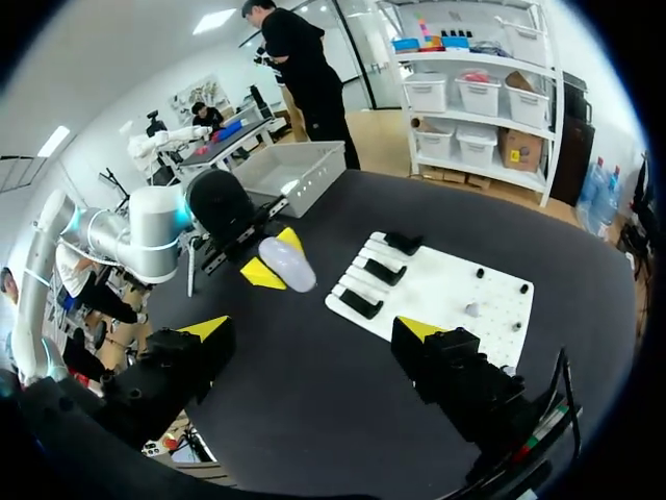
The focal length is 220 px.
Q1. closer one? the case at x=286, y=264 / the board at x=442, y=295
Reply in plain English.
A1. When the case at x=286, y=264 and the board at x=442, y=295 are compared by distance to the camera, the closer is the case.

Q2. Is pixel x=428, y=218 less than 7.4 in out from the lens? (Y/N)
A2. N

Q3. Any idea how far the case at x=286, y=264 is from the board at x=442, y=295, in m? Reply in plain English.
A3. The distance of the case at x=286, y=264 from the board at x=442, y=295 is about 0.224 m.

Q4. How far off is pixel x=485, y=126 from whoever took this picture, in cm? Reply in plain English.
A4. In this image, the depth of pixel x=485, y=126 is roughly 114.1 cm.

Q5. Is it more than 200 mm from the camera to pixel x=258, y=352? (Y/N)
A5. Y

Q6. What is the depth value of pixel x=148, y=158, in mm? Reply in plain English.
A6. From the viewpoint of this photo, pixel x=148, y=158 is 1331 mm away.

